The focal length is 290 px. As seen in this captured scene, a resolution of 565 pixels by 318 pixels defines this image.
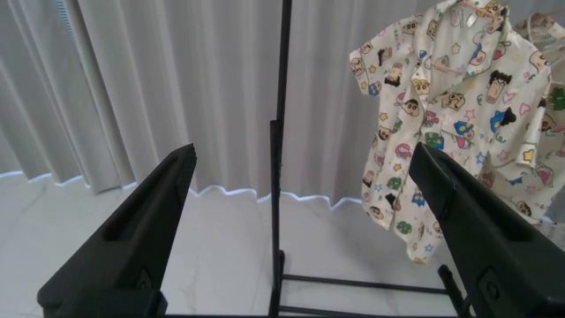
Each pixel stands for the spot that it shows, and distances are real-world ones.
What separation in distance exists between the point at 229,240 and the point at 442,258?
97.8cm

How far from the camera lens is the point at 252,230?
4.552 feet

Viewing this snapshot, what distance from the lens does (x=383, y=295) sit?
1118mm

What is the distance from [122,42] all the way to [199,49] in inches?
13.06

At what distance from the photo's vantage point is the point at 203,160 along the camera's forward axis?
1.53 meters

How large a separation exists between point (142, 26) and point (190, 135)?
52.4 centimetres

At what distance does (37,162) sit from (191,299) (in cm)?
129.8

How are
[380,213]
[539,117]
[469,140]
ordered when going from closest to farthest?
[539,117] → [469,140] → [380,213]

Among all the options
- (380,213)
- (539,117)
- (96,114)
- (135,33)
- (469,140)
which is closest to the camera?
(539,117)

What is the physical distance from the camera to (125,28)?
1.17 m

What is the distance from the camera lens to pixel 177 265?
3.961 ft

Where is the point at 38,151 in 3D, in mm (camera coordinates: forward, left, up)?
(1572, 1365, 59)

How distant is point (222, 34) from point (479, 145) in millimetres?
1038

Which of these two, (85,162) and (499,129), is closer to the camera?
(499,129)

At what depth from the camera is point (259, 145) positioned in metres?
1.47

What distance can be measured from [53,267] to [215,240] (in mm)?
672

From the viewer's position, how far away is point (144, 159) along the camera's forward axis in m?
1.51

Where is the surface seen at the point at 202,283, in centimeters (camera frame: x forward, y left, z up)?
(113.9, 31.4, -49.2)

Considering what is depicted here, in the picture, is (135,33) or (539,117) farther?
(135,33)

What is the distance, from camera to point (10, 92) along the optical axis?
140.2 centimetres

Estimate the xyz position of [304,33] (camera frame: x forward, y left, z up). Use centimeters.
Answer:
(118.5, -9.9, 53.9)

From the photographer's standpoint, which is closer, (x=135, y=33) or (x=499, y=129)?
(x=499, y=129)

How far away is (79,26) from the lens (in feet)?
3.89
